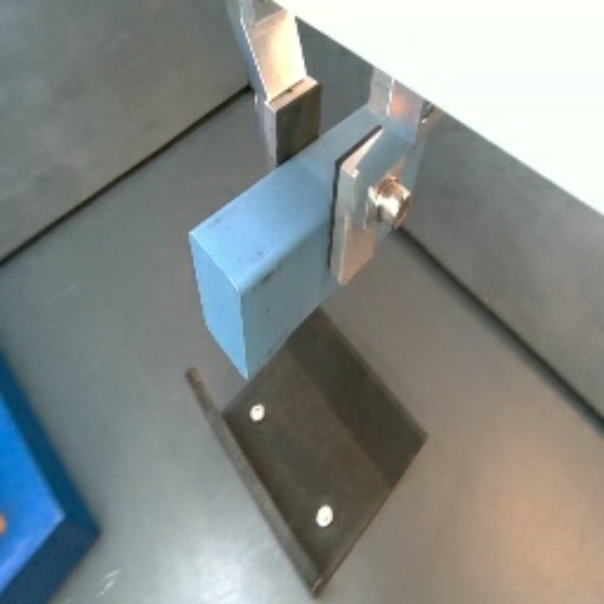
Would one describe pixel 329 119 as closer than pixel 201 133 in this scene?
Yes

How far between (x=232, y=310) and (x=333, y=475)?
183mm

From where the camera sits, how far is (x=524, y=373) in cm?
30.1

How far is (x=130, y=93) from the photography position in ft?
1.337

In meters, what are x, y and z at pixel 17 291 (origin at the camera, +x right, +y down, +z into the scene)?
(-0.273, -0.010, 0.360)

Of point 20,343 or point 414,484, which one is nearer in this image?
point 414,484

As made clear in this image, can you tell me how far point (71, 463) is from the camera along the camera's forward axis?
11.30 inches

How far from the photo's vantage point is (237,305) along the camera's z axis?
4.45 inches

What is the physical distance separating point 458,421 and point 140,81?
41.4cm

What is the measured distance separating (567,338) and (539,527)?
11.1cm

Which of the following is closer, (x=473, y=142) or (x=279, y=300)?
(x=279, y=300)

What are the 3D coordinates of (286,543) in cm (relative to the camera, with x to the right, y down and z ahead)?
(-0.4, 9.9, 20.2)

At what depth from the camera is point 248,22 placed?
4.71 inches

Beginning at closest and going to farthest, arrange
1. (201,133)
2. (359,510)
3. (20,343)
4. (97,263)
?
(359,510) < (20,343) < (97,263) < (201,133)

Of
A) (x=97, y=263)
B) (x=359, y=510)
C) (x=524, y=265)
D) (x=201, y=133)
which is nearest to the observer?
(x=359, y=510)

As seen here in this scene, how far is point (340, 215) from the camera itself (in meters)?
0.121

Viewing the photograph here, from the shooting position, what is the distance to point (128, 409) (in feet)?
0.996

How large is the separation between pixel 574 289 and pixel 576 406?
70 millimetres

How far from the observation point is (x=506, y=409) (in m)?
0.290

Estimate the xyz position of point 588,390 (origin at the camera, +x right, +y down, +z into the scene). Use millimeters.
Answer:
(226, 49, 281)

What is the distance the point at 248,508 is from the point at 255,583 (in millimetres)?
37

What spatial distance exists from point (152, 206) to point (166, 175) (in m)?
0.037

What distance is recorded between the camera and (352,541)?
25.0 cm
